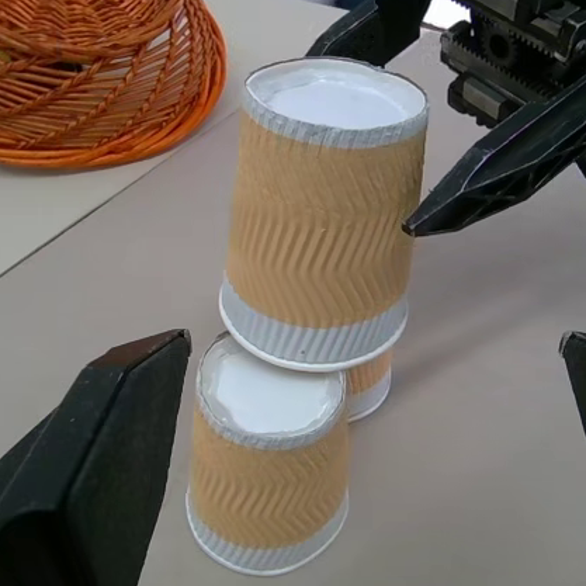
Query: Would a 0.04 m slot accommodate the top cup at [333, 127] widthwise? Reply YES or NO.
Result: NO
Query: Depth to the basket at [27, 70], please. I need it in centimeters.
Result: It's roughly 36.2 cm from the lens.
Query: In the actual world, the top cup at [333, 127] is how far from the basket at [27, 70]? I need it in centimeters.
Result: Roughly 31.8 cm in a straight line.
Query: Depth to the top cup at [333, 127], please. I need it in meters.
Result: It's 0.144 m away.
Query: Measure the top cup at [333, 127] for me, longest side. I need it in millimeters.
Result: 99 mm.
